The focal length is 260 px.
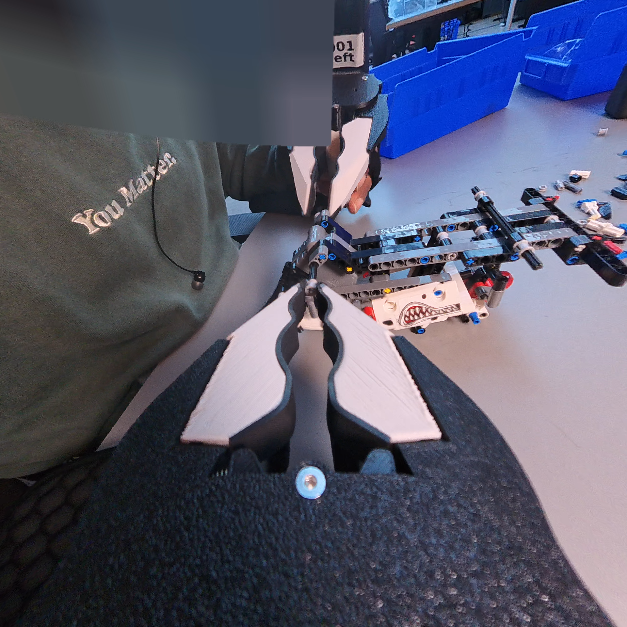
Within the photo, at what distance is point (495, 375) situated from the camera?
0.18m

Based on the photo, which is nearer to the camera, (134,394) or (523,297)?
(523,297)

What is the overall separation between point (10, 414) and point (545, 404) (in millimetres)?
368

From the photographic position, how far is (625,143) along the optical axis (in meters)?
0.32

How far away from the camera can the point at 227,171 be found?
0.43 meters

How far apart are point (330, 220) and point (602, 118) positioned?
0.50m

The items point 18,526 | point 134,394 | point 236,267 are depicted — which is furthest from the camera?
point 236,267

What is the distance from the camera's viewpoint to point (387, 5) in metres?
2.13

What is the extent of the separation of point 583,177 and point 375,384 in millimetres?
395

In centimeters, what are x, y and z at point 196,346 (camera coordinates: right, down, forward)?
(-11.7, 3.3, 26.2)

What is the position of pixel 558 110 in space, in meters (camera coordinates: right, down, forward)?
(0.405, -0.336, 0.435)

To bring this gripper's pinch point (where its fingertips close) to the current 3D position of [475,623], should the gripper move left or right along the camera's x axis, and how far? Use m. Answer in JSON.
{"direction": "right", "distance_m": 0.023}

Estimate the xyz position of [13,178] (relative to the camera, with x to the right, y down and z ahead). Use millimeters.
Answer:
(-198, -89, 173)

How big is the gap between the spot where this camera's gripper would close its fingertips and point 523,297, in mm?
178

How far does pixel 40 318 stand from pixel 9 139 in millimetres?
117

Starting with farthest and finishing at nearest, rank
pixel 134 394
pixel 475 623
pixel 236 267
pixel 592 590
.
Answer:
pixel 236 267 → pixel 134 394 → pixel 592 590 → pixel 475 623

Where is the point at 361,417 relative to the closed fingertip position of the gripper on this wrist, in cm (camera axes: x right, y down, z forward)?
(1.3, 4.1, -8.5)

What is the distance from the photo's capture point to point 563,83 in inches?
17.19

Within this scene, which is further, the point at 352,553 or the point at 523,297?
the point at 523,297

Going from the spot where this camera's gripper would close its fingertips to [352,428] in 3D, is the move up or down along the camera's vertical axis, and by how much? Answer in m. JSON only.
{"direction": "down", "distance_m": 0.045}

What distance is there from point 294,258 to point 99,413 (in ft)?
0.75

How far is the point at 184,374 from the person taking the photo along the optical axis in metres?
0.08

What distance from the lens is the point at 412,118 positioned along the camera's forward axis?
1.387 feet

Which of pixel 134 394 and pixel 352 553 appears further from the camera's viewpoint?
pixel 134 394

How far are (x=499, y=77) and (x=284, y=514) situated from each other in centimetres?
67.5

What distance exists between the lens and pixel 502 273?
0.17m

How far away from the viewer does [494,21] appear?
3.02 m
